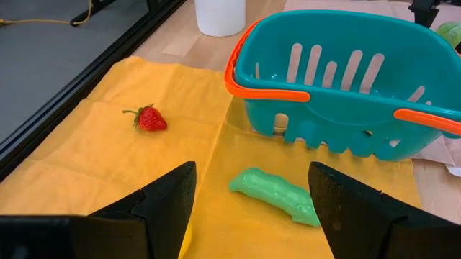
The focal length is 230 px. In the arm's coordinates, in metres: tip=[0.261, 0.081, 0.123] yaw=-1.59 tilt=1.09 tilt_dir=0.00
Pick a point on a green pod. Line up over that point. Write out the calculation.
Green pod: at (274, 196)
Going straight down, the gripper lands at: (248, 250)
Offset right in the picture ≈ 0.024 m
Offset up in the picture ≈ 0.040 m
Picture right, in the arm's axes = (cos(yaw), sin(yaw)) = (cos(-1.59), sin(-1.59)) = (-0.019, -1.000)
Picture up, in the arm's axes = (-sin(yaw), cos(yaw)) = (1.000, -0.019)
Move = offset right × picture right + offset up × picture up = 0.024 × (-0.019, -1.000) + 0.040 × (1.000, -0.019) = (0.040, -0.025) m
New position = tip + move = (0.261, 0.081) + (0.040, -0.025) = (0.301, 0.056) m
Length of the move = √(0.040² + (-0.025)²) = 0.047 m
Lined up before the move (within 0.02 m)? 0.047 ≥ 0.02, so no
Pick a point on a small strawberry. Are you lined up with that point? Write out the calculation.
Small strawberry: at (148, 118)
Going straight down, the gripper lands at: (248, 250)
Offset right in the picture ≈ -0.116 m
Offset up in the picture ≈ 0.141 m
Picture right, in the arm's axes = (cos(yaw), sin(yaw)) = (cos(-1.59), sin(-1.59)) = (-0.019, -1.000)
Picture up, in the arm's axes = (-sin(yaw), cos(yaw)) = (1.000, -0.019)
Move = offset right × picture right + offset up × picture up = -0.116 × (-0.019, -1.000) + 0.141 × (1.000, -0.019) = (0.143, 0.113) m
New position = tip + move = (0.261, 0.081) + (0.143, 0.113) = (0.404, 0.194) m
Length of the move = √(0.143² + 0.113²) = 0.182 m
Lined up (within 0.02 m)? 0.182 ≥ 0.02, so no
